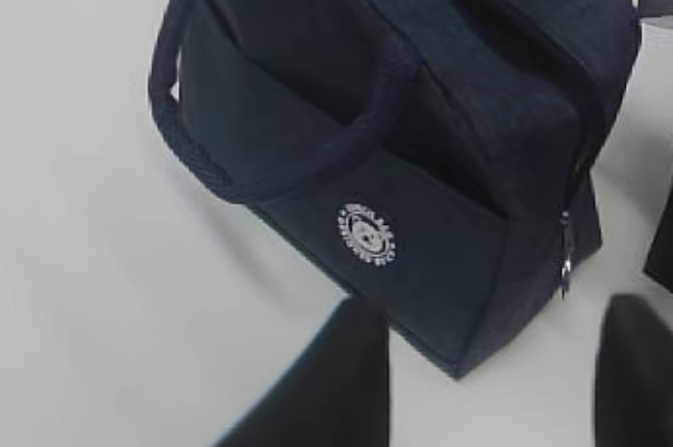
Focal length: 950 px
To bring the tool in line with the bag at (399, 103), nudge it left.
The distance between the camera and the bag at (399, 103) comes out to 36.6 centimetres.
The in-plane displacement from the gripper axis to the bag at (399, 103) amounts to 3.3 centimetres to the left and 5.6 centimetres down.
